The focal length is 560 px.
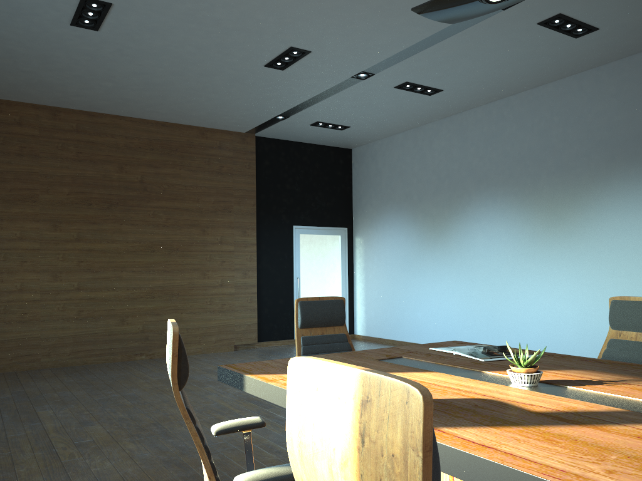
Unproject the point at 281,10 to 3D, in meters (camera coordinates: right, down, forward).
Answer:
(-0.37, -2.36, 5.11)

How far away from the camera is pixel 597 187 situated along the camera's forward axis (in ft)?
21.8

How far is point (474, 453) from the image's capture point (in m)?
1.48

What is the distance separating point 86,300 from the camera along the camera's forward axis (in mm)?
8092

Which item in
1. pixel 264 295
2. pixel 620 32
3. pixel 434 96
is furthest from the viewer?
pixel 264 295

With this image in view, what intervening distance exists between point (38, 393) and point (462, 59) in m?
6.05

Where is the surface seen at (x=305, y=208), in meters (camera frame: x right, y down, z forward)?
(-0.28, -1.07, 10.25)

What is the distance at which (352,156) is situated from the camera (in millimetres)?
10843

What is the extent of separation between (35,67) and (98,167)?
1977 mm

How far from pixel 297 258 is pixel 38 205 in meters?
4.30

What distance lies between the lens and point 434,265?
8.96 metres

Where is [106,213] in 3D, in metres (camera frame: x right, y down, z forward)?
(-3.19, -0.78, 8.27)

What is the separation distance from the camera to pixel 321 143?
33.9 ft

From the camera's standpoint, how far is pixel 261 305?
9725 mm

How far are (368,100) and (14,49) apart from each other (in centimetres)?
438

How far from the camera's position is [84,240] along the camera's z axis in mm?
8093

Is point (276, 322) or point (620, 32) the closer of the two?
point (620, 32)

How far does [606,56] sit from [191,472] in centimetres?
616

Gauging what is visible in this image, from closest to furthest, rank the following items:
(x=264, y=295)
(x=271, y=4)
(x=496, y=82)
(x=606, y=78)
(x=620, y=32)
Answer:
(x=271, y=4), (x=620, y=32), (x=606, y=78), (x=496, y=82), (x=264, y=295)

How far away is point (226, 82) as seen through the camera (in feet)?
23.0

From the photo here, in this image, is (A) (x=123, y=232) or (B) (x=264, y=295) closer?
(A) (x=123, y=232)

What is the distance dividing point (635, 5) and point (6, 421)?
22.4 ft

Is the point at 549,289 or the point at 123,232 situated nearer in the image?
the point at 549,289
